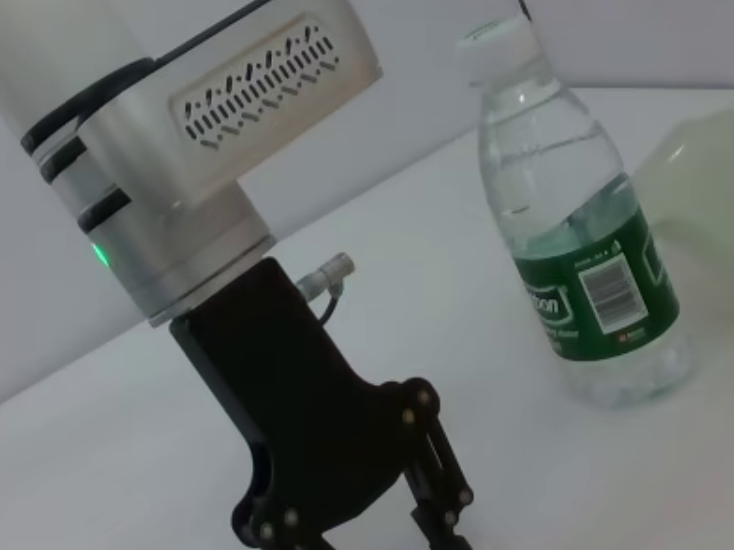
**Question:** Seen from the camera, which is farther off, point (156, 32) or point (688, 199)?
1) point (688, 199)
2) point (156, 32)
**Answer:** 2) point (156, 32)

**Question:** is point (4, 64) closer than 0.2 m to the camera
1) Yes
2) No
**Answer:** 2) No

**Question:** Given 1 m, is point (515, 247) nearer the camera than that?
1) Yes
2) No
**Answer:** 1) Yes

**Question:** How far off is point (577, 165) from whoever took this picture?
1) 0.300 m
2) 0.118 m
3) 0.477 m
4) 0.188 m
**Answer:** 3) 0.477 m

